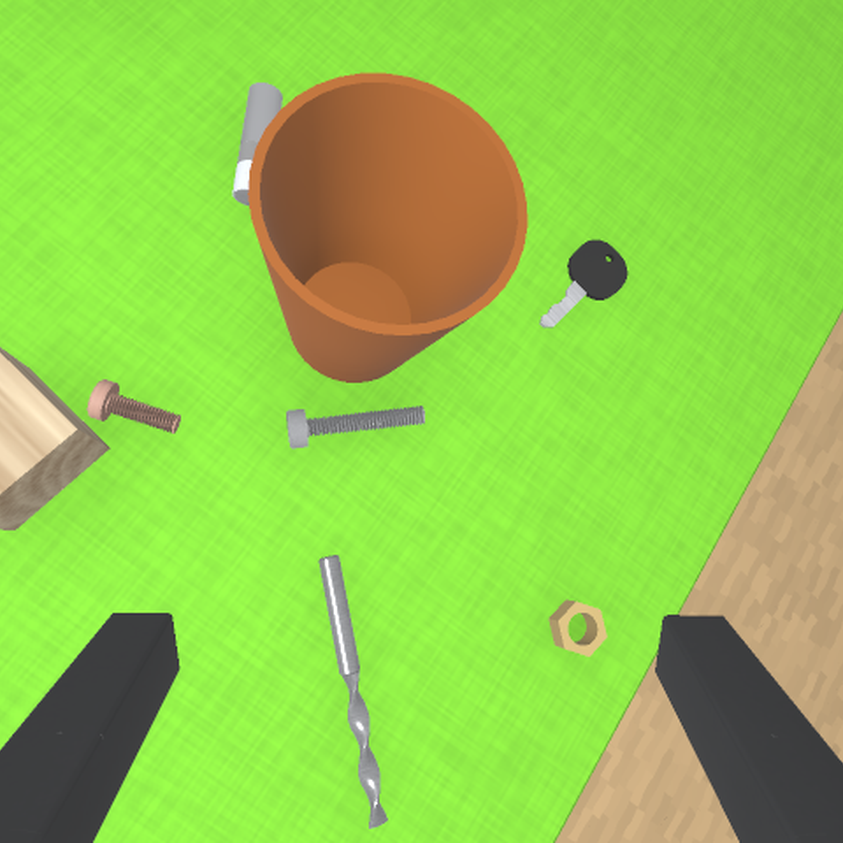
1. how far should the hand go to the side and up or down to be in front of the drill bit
Left: 25 mm, down: 108 mm.
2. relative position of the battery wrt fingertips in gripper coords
Left: 68 mm, up: 92 mm, forward: 215 mm.
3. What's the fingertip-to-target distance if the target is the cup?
188 mm.
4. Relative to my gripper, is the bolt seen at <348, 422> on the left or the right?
Left.
